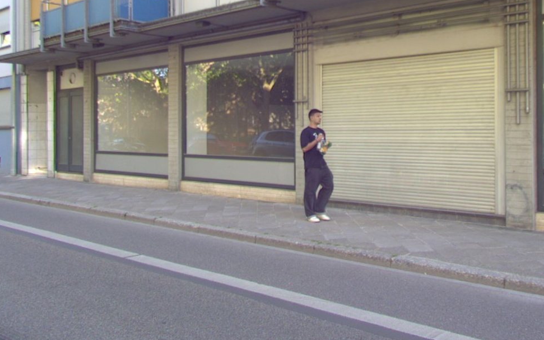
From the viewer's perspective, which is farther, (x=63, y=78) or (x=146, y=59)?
(x=63, y=78)

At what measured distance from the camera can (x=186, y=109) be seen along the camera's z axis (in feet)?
43.1

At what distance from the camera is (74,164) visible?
16.7 metres

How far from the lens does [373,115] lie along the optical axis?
9.57m

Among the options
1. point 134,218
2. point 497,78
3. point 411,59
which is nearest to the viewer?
point 497,78

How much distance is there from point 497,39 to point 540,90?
37.7 inches

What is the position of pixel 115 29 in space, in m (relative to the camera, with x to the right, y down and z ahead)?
(-3.47, -3.02, 12.24)

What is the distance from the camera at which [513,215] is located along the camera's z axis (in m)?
7.96

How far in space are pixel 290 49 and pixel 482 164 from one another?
430 centimetres

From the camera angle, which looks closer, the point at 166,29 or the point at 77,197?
the point at 166,29

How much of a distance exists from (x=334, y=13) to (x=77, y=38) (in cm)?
674

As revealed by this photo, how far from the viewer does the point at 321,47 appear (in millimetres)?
10189

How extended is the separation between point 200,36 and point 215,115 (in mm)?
7053

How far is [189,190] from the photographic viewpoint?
512 inches

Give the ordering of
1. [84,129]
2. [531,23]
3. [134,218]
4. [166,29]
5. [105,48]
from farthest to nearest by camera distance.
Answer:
[84,129] > [105,48] > [166,29] > [134,218] > [531,23]

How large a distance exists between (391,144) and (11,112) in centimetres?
1489

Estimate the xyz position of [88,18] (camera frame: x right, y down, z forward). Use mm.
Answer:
(-4315, -3452, 12986)

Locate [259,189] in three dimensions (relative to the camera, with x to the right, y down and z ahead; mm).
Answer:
(-245, 368, 11499)

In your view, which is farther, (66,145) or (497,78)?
(66,145)

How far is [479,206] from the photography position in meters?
8.42

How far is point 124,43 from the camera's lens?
13.8m

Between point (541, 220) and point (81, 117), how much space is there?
1284 cm

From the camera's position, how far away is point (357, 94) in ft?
31.9
